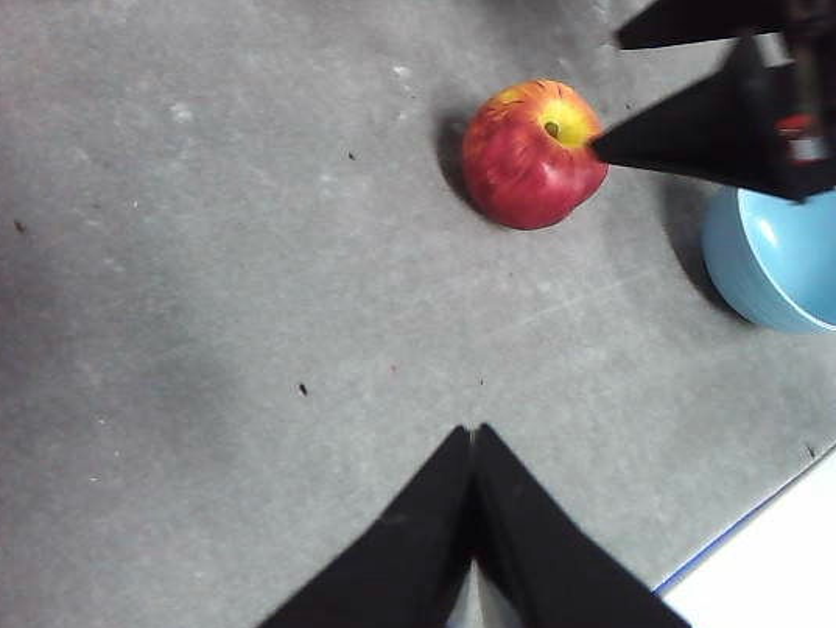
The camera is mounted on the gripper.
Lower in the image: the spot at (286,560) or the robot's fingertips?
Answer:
The spot at (286,560).
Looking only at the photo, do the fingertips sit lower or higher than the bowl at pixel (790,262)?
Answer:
Lower.
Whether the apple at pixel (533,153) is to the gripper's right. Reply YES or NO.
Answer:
YES.
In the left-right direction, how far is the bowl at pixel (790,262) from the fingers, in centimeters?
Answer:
21.7 right
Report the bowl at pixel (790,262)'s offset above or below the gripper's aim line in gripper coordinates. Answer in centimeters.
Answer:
9.3 down
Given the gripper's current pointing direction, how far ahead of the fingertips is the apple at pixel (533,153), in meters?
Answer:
0.247
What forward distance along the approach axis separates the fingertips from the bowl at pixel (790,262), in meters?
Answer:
0.357
